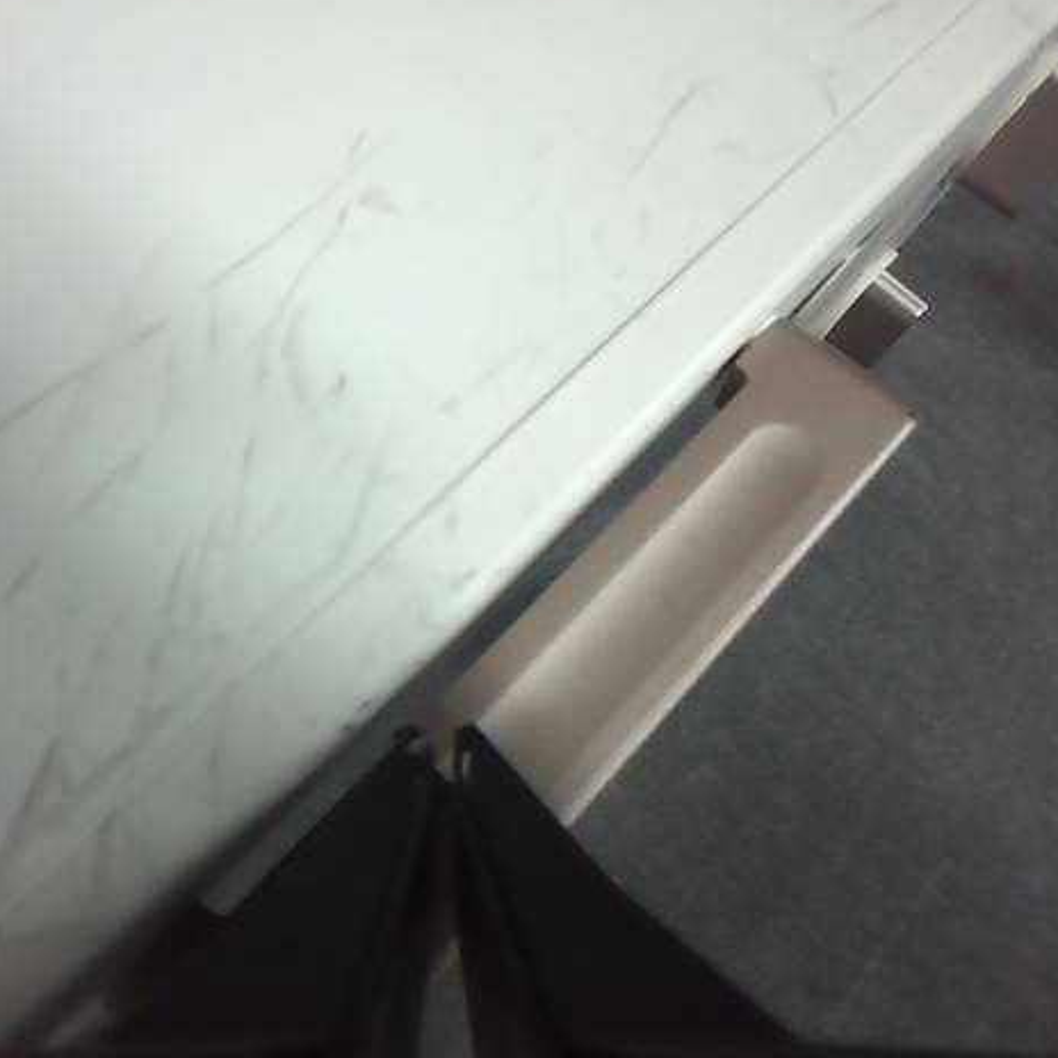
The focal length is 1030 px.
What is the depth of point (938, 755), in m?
0.34
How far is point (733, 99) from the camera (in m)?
0.16
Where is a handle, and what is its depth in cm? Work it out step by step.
Location: (680, 582)
Opposite edges: (611, 523), (736, 632)
Size in pixels = √((736 − 611)² + (632 − 523)²) = 166 px
Real size ≈ 2.3 cm
Distance from the camera = focal length × real size / size in pixels = 1030 × 2.3 / 166 = 14.3 cm
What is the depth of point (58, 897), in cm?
10.9
